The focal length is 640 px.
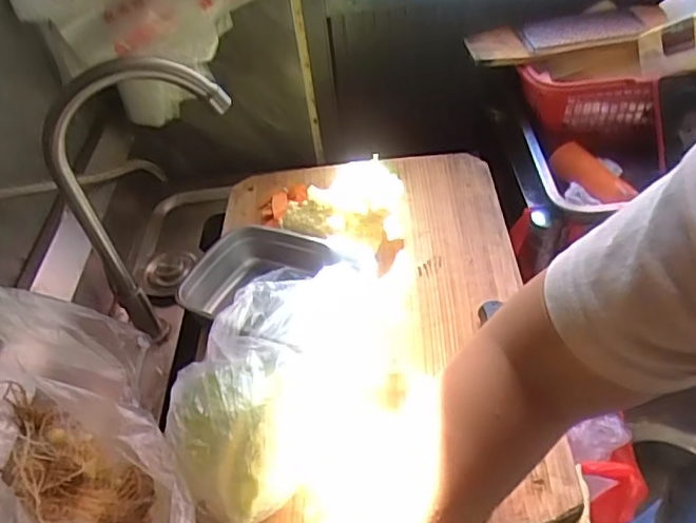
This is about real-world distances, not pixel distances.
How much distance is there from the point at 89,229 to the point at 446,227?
37.6cm

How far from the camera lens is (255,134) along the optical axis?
908mm

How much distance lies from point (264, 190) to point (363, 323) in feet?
0.964

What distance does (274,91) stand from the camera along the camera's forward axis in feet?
2.777

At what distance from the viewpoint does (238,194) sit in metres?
0.801

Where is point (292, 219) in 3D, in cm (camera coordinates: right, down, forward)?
(-5.9, -4.4, 67.6)

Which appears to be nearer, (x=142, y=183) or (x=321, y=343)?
(x=321, y=343)

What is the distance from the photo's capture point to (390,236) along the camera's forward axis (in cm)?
73.1

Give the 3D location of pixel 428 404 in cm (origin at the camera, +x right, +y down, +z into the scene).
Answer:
(7.1, 12.6, 56.1)

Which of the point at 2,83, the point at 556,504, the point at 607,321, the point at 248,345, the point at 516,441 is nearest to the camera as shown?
the point at 607,321

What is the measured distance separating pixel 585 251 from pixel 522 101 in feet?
2.200

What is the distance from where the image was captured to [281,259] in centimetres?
69.8

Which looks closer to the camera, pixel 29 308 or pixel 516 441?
pixel 516 441

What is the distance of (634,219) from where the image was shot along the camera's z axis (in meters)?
0.287

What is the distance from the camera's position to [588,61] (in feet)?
2.745

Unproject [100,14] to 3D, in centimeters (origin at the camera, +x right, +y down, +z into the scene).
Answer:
(-26.7, -26.7, 68.7)

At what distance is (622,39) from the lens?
0.839 m

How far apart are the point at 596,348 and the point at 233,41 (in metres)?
0.633

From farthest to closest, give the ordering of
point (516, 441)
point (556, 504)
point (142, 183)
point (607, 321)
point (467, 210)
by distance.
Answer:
point (142, 183) → point (467, 210) → point (556, 504) → point (516, 441) → point (607, 321)

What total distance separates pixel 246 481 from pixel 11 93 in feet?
1.514

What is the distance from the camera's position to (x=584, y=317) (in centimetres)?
29.9

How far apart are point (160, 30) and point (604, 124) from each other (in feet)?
1.833

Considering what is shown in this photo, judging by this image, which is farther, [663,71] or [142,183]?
[142,183]
